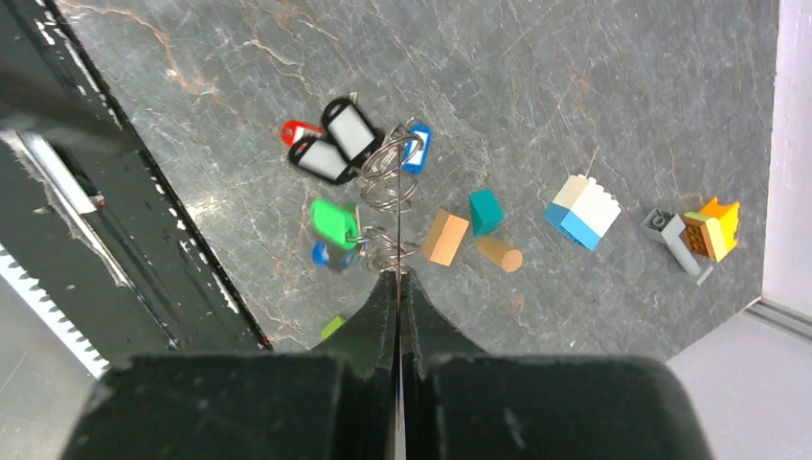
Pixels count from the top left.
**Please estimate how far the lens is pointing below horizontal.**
about 62°

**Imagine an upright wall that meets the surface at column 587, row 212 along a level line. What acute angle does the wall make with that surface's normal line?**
about 3°

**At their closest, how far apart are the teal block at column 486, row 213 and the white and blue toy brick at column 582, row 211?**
about 6.5 cm

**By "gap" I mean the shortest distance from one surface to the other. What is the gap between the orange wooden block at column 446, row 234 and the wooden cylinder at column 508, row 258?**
about 3.8 cm

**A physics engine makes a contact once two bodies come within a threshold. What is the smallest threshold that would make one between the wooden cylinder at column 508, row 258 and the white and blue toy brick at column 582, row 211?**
about 6.2 cm

